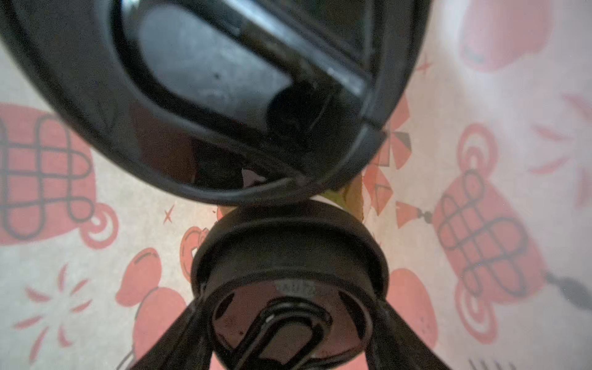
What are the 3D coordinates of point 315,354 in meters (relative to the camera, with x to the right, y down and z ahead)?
(0.012, 0.070, 0.086)

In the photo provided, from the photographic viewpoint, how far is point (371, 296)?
70mm

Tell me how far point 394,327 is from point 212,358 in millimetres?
71

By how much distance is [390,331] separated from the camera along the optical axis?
2.53 inches

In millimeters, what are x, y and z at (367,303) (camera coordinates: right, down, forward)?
(27, 41, 71)

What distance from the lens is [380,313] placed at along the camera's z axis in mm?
71

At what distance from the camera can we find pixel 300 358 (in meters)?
0.081

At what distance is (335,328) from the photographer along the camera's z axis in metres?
0.079

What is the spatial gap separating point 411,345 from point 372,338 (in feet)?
0.051

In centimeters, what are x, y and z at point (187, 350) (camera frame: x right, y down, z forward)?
(-3.0, 4.9, 6.2)

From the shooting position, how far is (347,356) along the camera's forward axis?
0.277 ft

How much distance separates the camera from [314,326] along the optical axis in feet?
0.249

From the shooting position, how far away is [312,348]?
7.9 centimetres

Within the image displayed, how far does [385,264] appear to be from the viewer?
8.4 cm
